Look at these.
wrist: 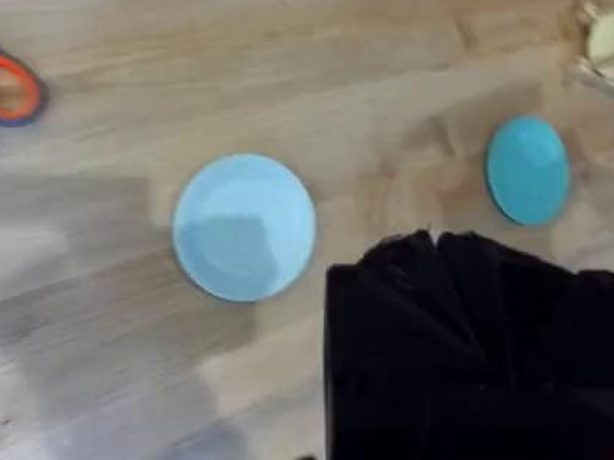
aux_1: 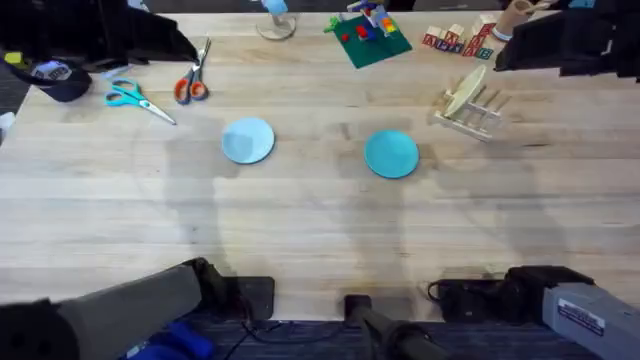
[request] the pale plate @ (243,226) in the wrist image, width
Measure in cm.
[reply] 11.6
